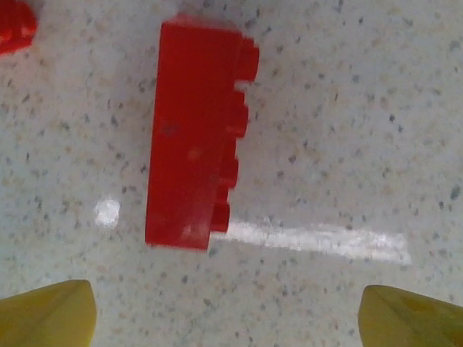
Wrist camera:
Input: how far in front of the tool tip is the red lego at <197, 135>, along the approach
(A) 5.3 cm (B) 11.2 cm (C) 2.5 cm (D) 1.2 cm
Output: C
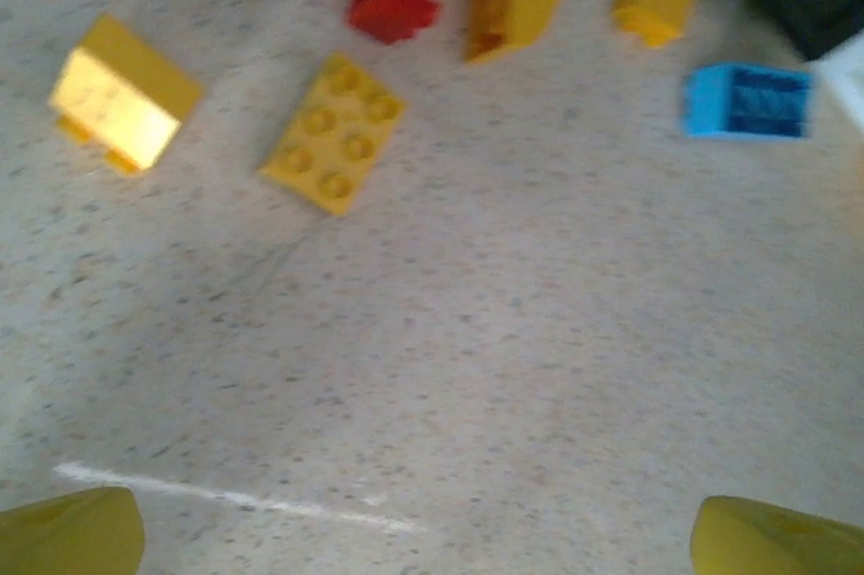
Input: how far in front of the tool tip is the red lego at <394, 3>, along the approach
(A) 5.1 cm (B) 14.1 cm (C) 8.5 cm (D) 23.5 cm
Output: B
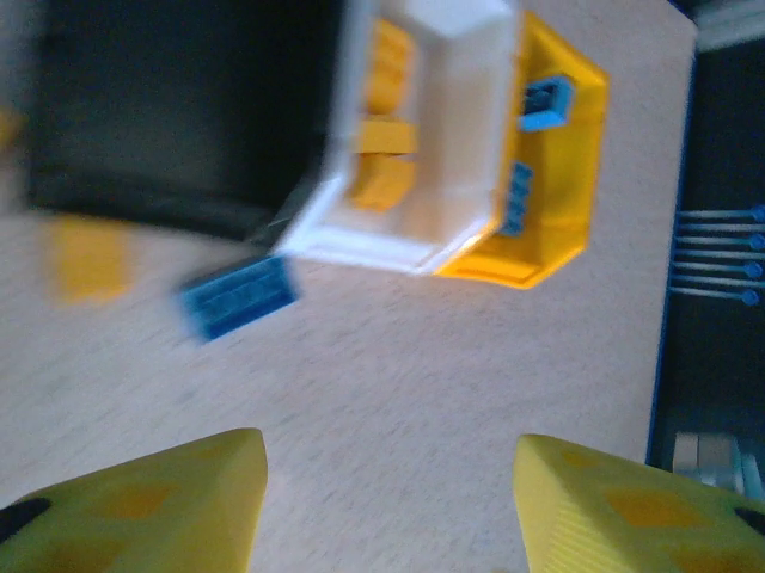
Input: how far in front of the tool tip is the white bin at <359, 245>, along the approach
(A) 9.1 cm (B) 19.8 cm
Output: B
